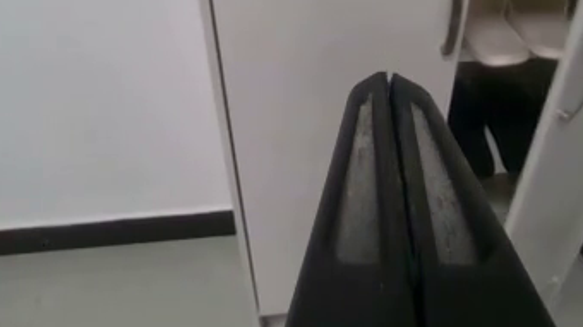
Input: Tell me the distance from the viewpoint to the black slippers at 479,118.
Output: 32.9 in.
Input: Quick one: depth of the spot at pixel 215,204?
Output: 41.9 in.
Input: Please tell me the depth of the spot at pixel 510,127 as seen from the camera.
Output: 32.2 in.
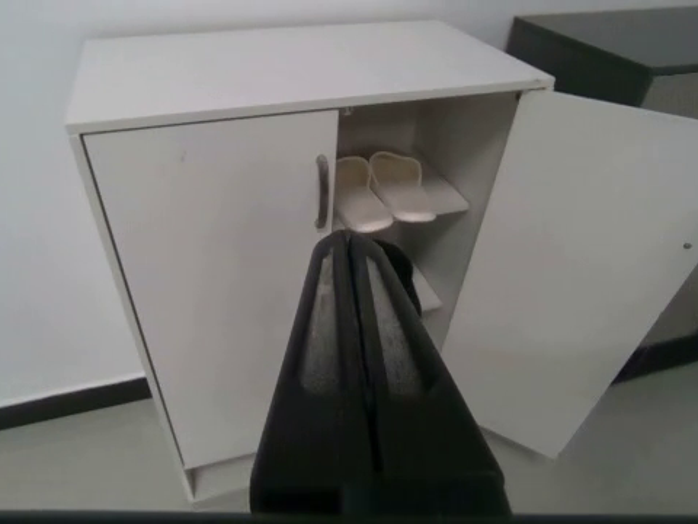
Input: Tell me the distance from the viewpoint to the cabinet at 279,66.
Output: 19.5 in.
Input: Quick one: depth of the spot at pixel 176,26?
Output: 23.5 in.
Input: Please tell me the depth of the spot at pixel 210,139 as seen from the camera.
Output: 16.6 in.
